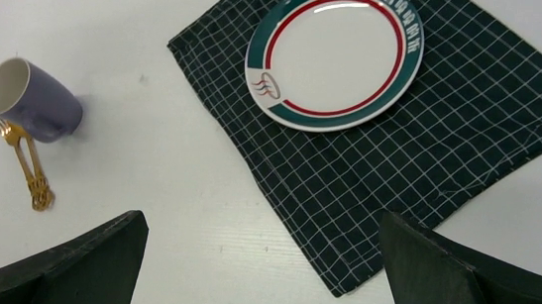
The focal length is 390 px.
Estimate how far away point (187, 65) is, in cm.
52.4
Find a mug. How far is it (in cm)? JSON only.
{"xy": [31, 103], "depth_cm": 48.1}
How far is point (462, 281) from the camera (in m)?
0.085
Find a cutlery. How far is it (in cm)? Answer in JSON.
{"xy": [28, 164], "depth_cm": 57.0}
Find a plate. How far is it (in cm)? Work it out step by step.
Position in the image: (335, 52)
Endpoints: (258, 105), (410, 4)
Size in pixels = √((410 − 258)² + (105 − 4)²) = 182 px
Actual size ≈ 19.8 cm
Distance from the camera = focal length × actual size / size in pixels = 390 × 19.8 / 182 = 42.4 cm
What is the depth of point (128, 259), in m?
0.130
